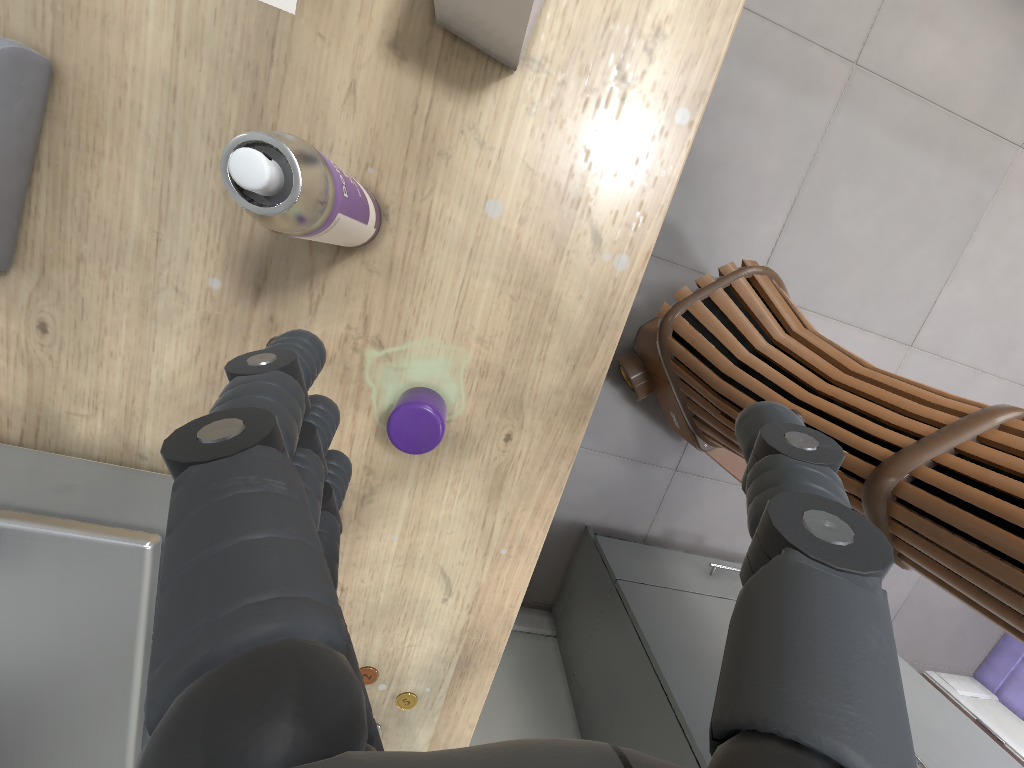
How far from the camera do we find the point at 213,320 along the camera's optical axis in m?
0.317

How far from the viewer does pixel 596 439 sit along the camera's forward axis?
52.23 inches

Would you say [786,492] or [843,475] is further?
[843,475]

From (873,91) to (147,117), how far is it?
5.419 feet

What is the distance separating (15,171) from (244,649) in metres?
0.416

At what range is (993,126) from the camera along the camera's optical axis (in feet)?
3.884

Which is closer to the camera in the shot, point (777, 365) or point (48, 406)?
point (48, 406)

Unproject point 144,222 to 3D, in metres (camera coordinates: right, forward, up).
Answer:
(-0.271, 0.293, 0.119)

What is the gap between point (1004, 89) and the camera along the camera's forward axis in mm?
1158

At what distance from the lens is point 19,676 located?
0.268 metres

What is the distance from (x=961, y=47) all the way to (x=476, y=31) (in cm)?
168.9

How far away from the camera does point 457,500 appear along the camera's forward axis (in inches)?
15.19

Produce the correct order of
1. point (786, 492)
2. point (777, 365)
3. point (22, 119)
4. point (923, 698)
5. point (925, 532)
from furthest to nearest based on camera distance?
point (923, 698) > point (777, 365) > point (925, 532) > point (22, 119) > point (786, 492)

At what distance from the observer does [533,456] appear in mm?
382

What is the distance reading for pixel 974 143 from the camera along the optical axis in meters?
1.192

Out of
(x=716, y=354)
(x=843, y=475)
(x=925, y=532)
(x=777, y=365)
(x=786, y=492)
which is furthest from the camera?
(x=716, y=354)

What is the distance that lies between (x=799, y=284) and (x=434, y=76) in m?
1.367

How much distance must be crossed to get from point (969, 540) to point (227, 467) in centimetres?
77.8

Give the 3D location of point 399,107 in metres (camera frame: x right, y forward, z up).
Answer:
(-0.082, 0.291, 0.202)

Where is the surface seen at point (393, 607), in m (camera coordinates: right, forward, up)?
(-0.123, 0.412, -0.232)

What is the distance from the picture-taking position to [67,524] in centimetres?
24.9

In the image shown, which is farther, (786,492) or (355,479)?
(355,479)

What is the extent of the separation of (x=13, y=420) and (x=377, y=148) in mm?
365
